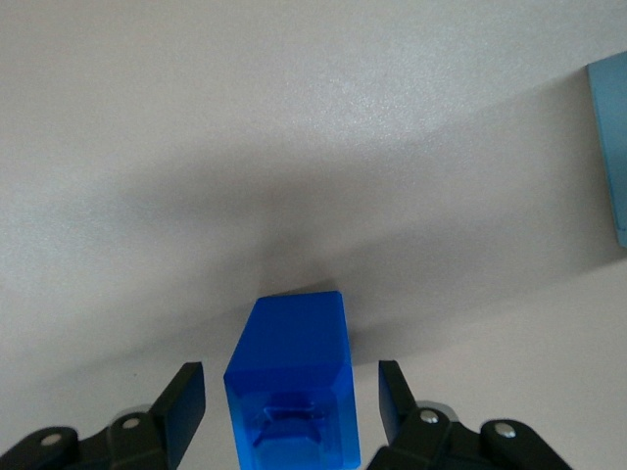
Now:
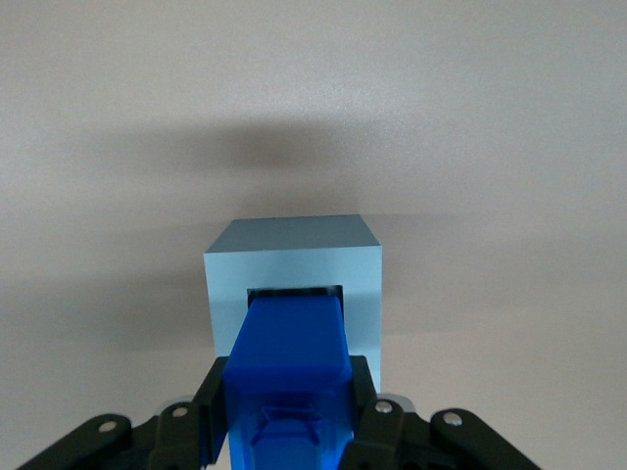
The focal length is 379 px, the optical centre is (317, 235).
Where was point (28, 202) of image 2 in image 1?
[281, 132]
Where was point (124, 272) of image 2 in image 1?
[427, 201]
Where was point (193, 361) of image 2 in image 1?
[539, 312]
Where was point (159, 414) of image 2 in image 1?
on the gripper
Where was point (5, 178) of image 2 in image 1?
[246, 106]
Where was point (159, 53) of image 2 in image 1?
out of view
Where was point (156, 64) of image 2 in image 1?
out of view
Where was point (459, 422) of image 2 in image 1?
on the gripper
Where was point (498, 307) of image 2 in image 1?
out of view
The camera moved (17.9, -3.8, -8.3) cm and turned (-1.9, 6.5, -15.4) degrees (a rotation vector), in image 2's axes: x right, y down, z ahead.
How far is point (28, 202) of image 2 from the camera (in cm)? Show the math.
In image 1: (281, 132)
Lens distortion: small
With the camera's turn undone = (281, 132) rotated by (1.9, -6.5, 15.4) degrees = (268, 105)
Shift in x = 268 - 28 = 240 px
Pixels from centre = 268 - 317 = -49 px
Depth = (focal length * move right - pixels from centre * move ahead) / shift = (379 * 17.9 - (-49) * (-8.3)) / 240 = (6784.1 - 406.7) / 240 = 6377.4 / 240 = 26.6 cm
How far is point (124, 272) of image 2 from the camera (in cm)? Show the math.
In image 1: (427, 201)
Lens distortion: small
With the camera's turn undone = (427, 201) rotated by (1.9, -6.5, 15.4) degrees = (389, 214)
Shift in x = 389 - 124 = 265 px
Pixels from centre = 389 - 317 = 72 px
Depth = (focal length * move right - pixels from centre * move ahead) / shift = (379 * 17.9 - 72 * (-8.3)) / 265 = (6784.1 - (-597.6)) / 265 = 7381.7 / 265 = 27.9 cm
